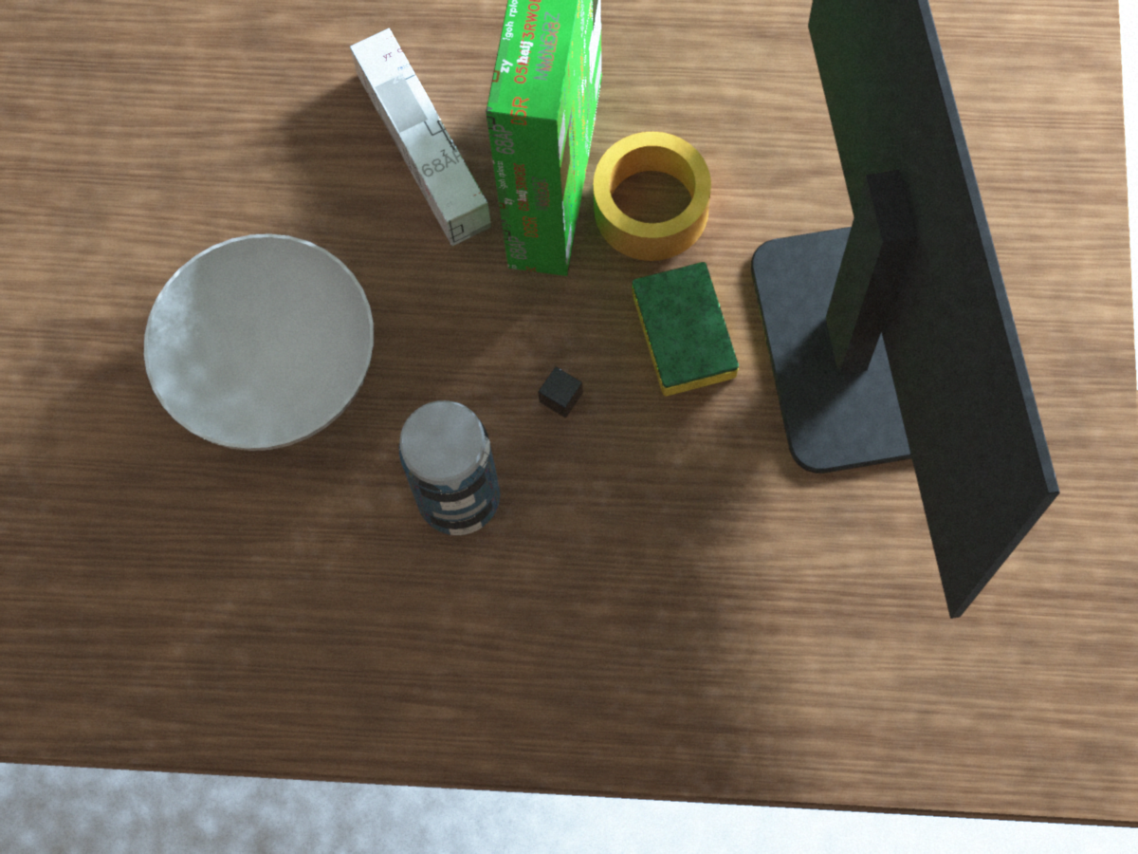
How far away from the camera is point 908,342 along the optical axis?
4.478 feet

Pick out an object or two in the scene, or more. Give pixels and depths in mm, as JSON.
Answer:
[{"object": "monitor", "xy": [908, 296], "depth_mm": 1340}, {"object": "jar", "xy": [449, 467], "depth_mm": 1366}]

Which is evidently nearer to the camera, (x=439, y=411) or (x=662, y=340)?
(x=439, y=411)

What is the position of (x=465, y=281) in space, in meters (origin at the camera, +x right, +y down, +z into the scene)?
(-0.093, -0.130, 1.583)

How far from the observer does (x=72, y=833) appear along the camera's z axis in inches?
81.32

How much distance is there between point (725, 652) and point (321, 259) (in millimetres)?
482

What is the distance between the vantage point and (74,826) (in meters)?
2.07

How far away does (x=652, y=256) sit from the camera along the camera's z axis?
5.172ft

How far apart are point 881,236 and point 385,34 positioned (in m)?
0.56

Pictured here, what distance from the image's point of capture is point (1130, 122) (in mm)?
2329

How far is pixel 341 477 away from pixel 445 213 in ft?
0.81

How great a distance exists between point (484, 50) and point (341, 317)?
0.30 m

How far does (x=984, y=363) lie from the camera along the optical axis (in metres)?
1.16

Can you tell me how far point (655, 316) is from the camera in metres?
1.54

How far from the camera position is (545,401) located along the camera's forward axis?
1530mm

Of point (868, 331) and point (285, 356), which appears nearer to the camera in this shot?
point (868, 331)

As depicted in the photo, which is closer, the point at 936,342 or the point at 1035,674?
the point at 936,342

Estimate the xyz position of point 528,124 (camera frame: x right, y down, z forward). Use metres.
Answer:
(-0.030, -0.226, 1.327)
